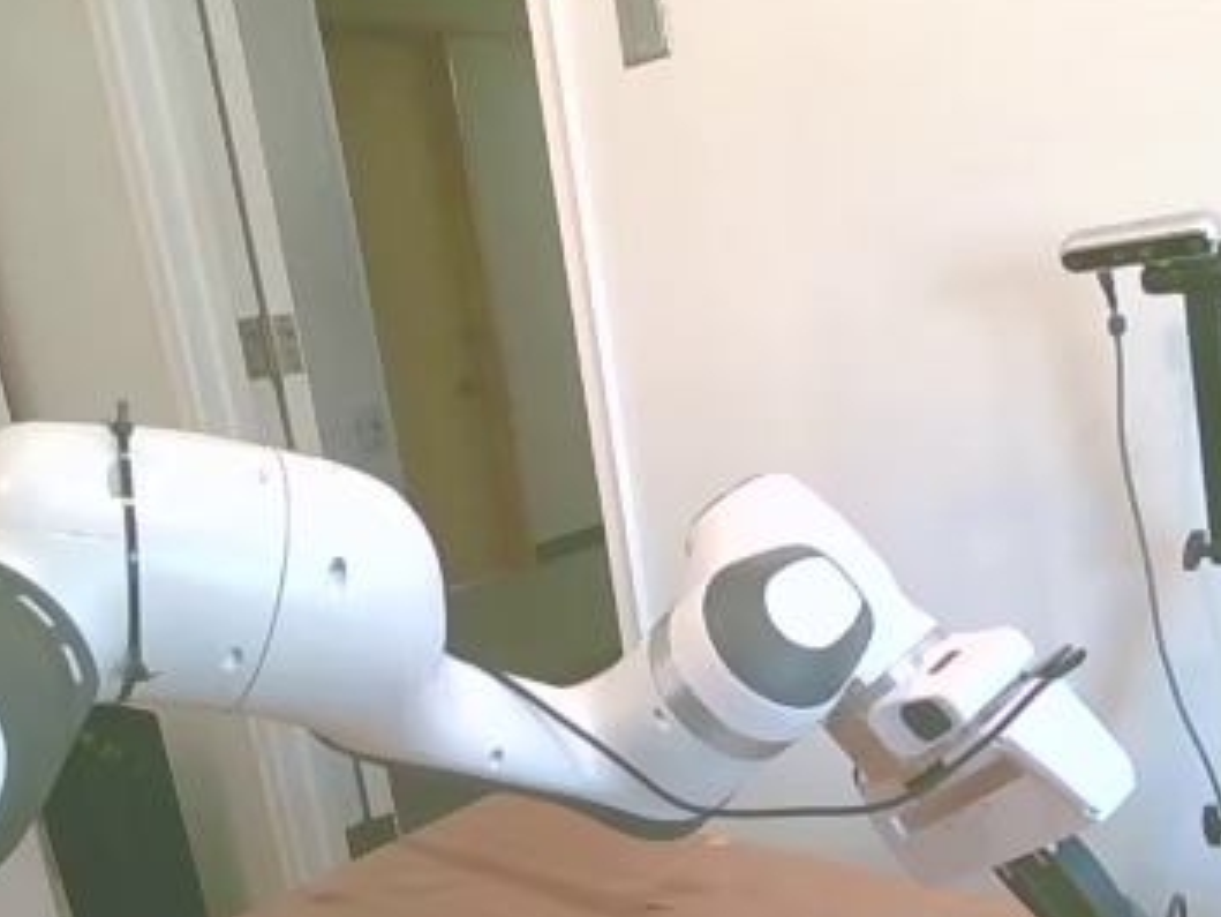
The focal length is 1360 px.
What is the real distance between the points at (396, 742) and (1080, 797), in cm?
32.8
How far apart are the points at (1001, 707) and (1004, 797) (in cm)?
5.9
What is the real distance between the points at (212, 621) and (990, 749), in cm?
38.7
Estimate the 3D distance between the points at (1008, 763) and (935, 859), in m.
0.127
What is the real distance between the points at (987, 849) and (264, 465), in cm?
43.9
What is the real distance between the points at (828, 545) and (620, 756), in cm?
16.0
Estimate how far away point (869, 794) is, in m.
0.815
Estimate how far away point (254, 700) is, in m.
0.534
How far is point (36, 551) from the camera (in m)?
0.467
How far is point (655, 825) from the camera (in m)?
0.728
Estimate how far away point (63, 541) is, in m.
0.471
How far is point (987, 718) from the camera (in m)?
0.677
